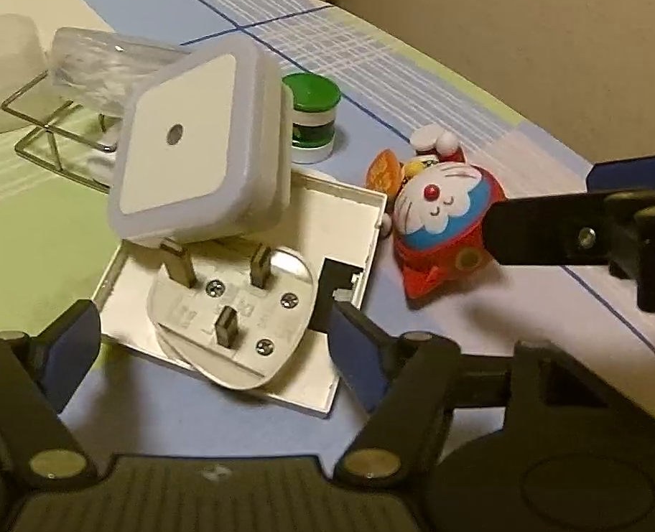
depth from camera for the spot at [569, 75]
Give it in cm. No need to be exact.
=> roughly 72 centimeters
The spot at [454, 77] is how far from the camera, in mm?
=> roughly 333 millimeters
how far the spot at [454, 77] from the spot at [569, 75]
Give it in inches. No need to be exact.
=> roughly 20 inches
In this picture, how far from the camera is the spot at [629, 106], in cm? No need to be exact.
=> roughly 67 centimeters
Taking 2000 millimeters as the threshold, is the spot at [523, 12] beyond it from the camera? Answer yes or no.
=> no
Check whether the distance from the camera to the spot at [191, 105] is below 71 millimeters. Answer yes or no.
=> no
